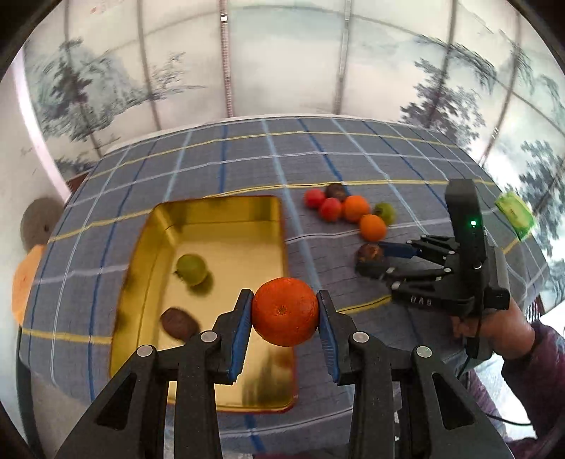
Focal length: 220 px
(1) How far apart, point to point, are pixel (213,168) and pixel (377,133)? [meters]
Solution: Straight line: 0.461 m.
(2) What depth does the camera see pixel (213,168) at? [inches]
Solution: The camera is 15.4 in from pixel (213,168).
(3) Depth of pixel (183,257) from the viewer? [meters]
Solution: 0.226 m from the camera.
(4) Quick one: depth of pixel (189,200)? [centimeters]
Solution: It's 26.1 cm away.
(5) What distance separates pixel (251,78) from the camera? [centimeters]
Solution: Estimated at 71.8 cm.
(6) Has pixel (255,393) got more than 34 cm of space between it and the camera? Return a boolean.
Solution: false
